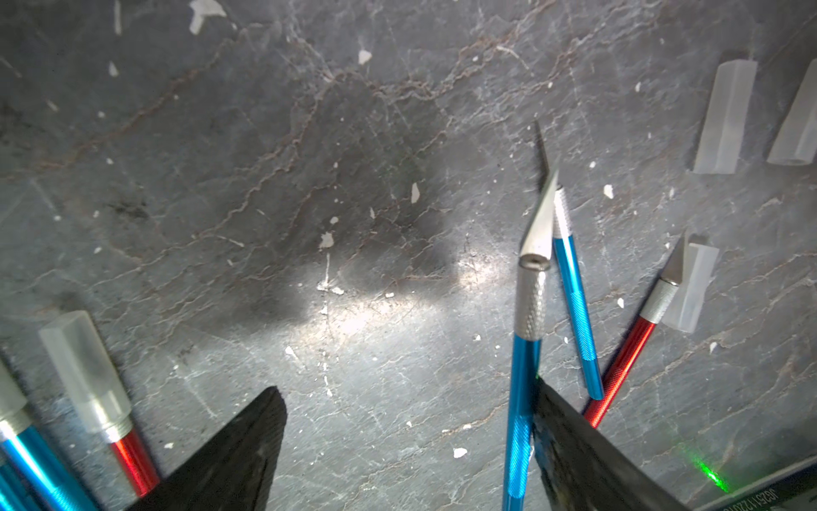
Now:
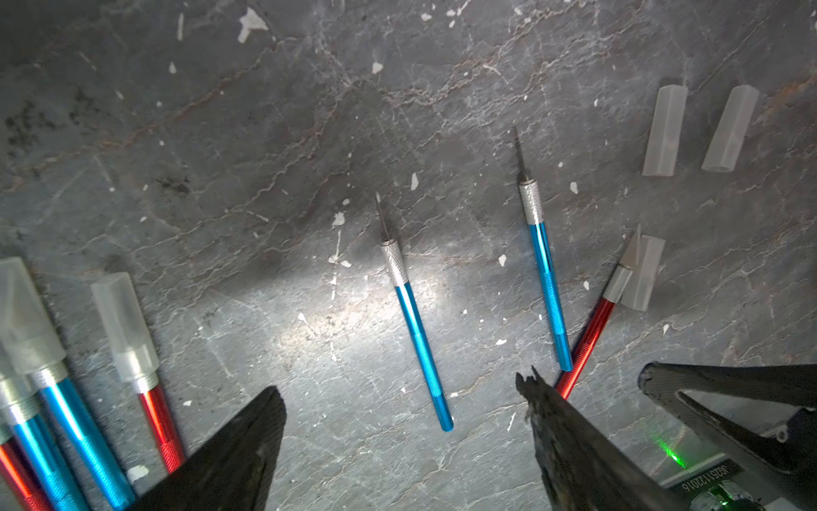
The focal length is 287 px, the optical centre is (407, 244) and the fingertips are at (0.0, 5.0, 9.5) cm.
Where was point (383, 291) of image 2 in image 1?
[382, 319]
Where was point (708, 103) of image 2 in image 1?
[780, 81]
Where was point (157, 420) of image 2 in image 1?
[133, 469]
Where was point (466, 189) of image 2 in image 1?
[478, 199]
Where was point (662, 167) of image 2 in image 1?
[721, 162]
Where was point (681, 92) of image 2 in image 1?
[749, 67]
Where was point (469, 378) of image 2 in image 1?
[483, 409]
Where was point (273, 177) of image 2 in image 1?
[245, 195]
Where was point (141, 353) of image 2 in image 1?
[107, 400]
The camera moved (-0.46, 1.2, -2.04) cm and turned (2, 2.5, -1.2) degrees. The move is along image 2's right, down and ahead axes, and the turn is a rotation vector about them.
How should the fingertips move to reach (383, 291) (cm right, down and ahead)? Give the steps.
In image 1: (382, 319)
Lens distortion: small
Without the rotation = (382, 319) rotated by (-2, -2.5, 1.2) degrees = (367, 330)
Shift in y = 330 - 291 = 39 px
Pixels from centre = 330 - 244 = 86 px
Depth = (focal length * move down - pixels from centre * move ahead) / shift = (287 * 1.2 - 86 * (-2.04)) / 39 = (344.4 - (-175.44)) / 39 = 519.84 / 39 = 13.3 cm
Right of the camera ~ -1.1 cm
Down from the camera ~ 2.0 cm
From the fingertips = (right, down, depth) - fingertips = (-1.1, 2.0, 13.3) - (0.0, 5.0, 9.5) = (-1.1, -3.0, 3.8) cm
Is that point where the fingertips would close? no
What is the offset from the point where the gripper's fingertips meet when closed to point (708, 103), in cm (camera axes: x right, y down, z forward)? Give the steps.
In image 1: (780, 81)
Lens distortion: small
Without the rotation = (780, 81) rotated by (-2, -2.5, 1.2) degrees = (745, 109)
Shift in x = 745 - 708 = 37 px
Pixels from centre = 745 - 407 = 338 px
Depth = (focal length * move right - pixels from centre * move ahead) / shift = (287 * (-0.46) - 338 * (-2.04)) / 37 = (-132.02 - (-689.52)) / 37 = 557.5 / 37 = 15.1 cm
Right of the camera ~ 15.9 cm
Down from the camera ~ -7.0 cm
From the fingertips = (right, down, depth) - fingertips = (15.9, -7.0, 15.1) - (0.0, 5.0, 9.5) = (15.9, -12.0, 5.6) cm
Is that point where the fingertips would close? no
